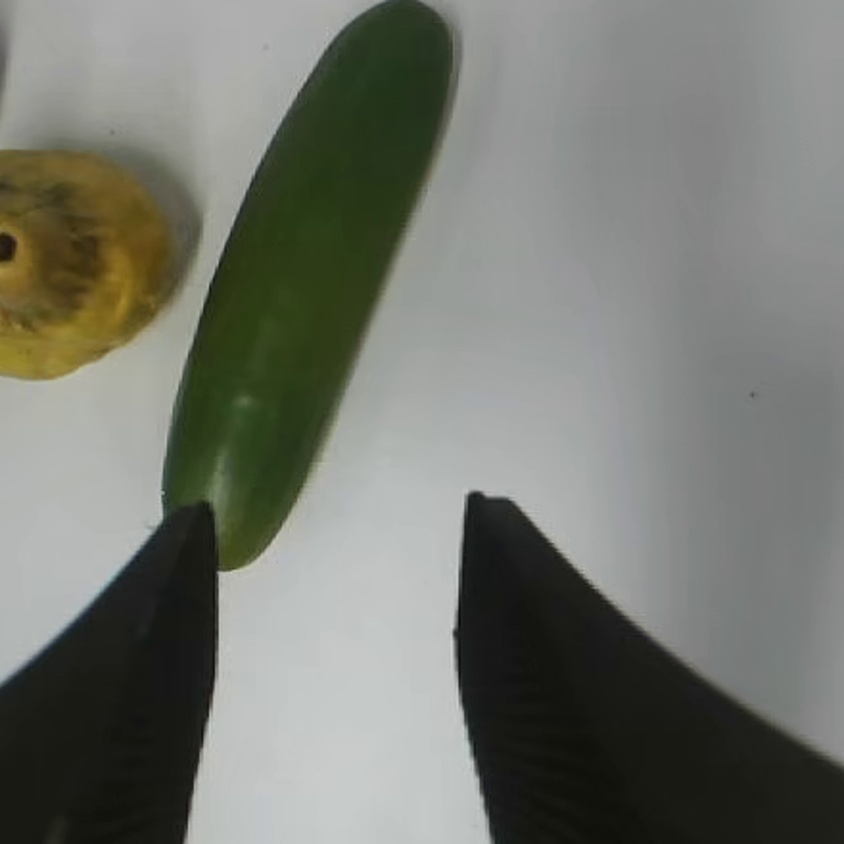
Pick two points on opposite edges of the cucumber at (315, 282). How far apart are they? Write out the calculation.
True size: about 4.7 cm
Opposite edges: (224, 247), (372, 305)
Size in pixels = sqrt((372 - 224)^2 + (305 - 247)^2) = 159 px
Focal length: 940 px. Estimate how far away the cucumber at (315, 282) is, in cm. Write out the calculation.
Depth = focal length * true size / size in pixels = 940 * 4.7 / 159 = 27.8 cm
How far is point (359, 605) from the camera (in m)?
0.299
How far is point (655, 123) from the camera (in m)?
0.288
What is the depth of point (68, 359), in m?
0.286
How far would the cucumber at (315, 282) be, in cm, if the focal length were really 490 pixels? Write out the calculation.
Depth = focal length * true size / size in pixels = 490 * 4.7 / 159 = 14.5 cm
